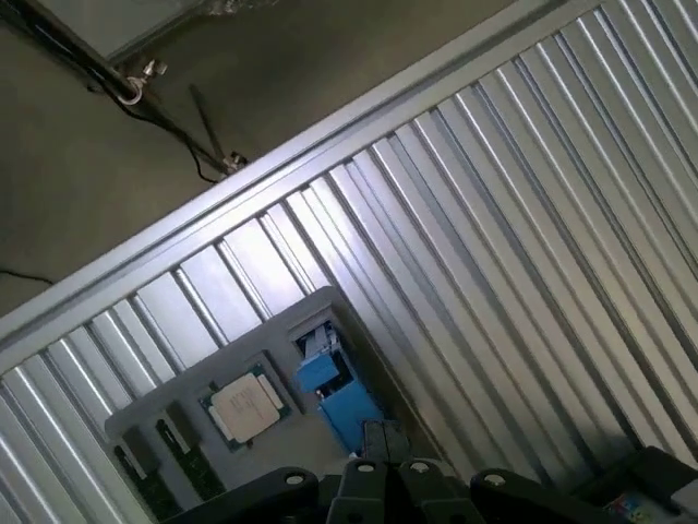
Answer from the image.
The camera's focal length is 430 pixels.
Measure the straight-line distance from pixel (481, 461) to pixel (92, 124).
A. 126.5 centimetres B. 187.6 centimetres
A. 126.5 centimetres
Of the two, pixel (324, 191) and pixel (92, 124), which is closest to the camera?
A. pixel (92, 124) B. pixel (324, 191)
B. pixel (324, 191)
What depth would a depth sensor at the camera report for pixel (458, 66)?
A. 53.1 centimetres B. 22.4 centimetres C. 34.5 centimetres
C. 34.5 centimetres
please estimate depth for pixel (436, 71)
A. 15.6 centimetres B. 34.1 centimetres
B. 34.1 centimetres
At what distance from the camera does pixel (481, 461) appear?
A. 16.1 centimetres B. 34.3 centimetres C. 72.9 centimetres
B. 34.3 centimetres
